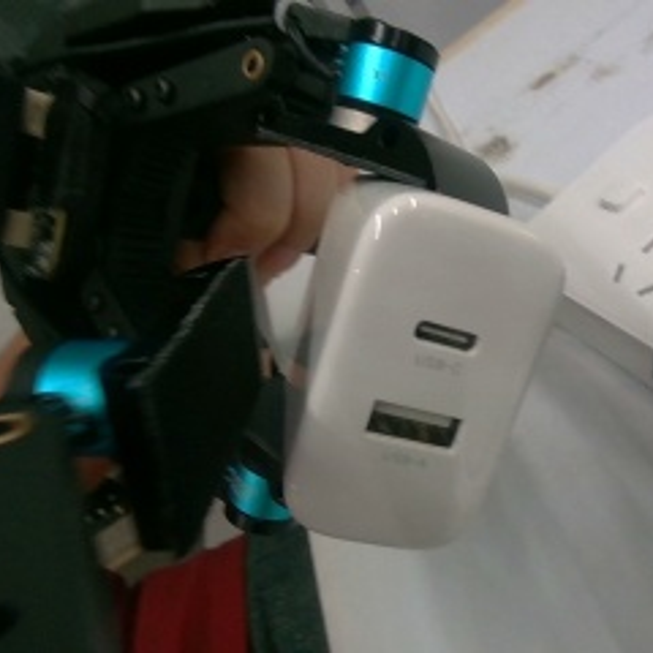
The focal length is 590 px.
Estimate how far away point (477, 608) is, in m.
0.176
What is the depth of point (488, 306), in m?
0.098
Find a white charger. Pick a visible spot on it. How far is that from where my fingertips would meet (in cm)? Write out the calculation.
Where the fingertips would meet: pixel (459, 360), depth ~ 11.2 cm
White charger: pixel (436, 292), depth ~ 9.6 cm
Ahead = object depth - fingertip depth = 9.6 - 11.2 = -1.6 cm
Right of the fingertips ~ -0.5 cm
Down from the fingertips ~ -1.2 cm
Straight-line distance = sqrt(ahead**2 + right**2 + down**2) = sqrt((-1.6)**2 + (-0.5)**2 + (-1.2)**2) = 2.1 cm
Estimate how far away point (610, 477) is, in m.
0.180
